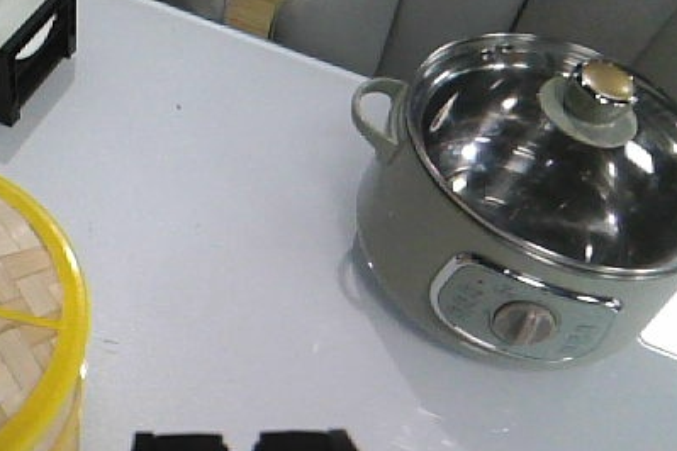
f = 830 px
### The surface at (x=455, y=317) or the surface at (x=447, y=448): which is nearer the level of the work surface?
The surface at (x=447, y=448).

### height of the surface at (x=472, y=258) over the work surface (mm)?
Roughly 117 mm.

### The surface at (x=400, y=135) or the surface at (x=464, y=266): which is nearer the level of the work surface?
The surface at (x=464, y=266).

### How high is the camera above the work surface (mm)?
Roughly 522 mm.

